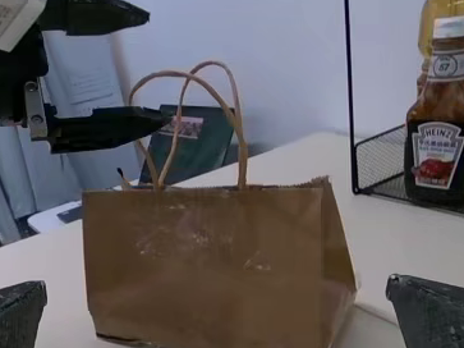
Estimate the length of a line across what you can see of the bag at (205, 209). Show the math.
Actual span ≈ 17.5 cm
Opposite edges: (107, 190), (343, 236)
Span in pixels = √((343 - 107)² + (236 - 190)²) = 240 px
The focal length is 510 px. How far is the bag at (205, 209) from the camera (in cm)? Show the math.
Distance from the camera = focal length × actual span / span in pixels = 510 × 17.5 / 240 = 37.2 cm
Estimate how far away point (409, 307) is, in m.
0.095
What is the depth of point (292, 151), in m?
0.858
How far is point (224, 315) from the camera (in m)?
0.369
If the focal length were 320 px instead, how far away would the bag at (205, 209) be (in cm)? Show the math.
Distance from the camera = focal length × actual span / span in pixels = 320 × 17.5 / 240 = 23.3 cm
